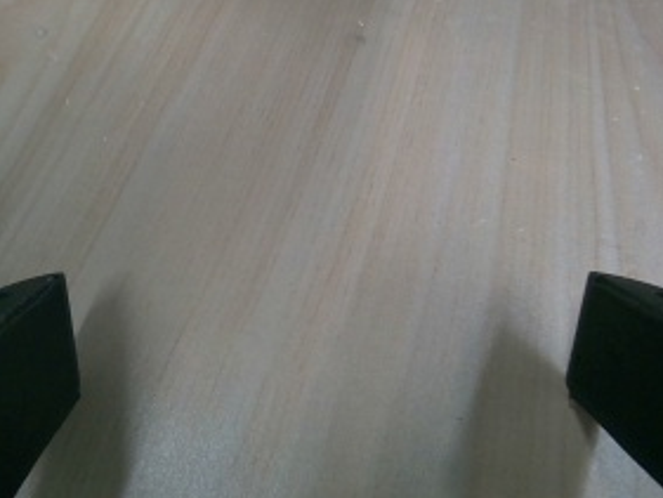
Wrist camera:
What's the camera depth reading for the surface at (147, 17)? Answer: Looks like 14.0 cm.
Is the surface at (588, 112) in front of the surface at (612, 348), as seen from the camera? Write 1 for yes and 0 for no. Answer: 0
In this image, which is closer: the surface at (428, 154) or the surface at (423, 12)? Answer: Looks like the surface at (428, 154).
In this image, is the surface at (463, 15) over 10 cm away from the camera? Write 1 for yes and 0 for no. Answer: 1
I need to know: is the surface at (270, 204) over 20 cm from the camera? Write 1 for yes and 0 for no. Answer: 0
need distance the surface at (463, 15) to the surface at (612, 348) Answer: Somewhere around 10.9 cm.
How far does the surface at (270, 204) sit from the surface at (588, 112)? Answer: Approximately 8.5 cm.
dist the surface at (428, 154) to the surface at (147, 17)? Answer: Roughly 8.7 cm in a straight line.
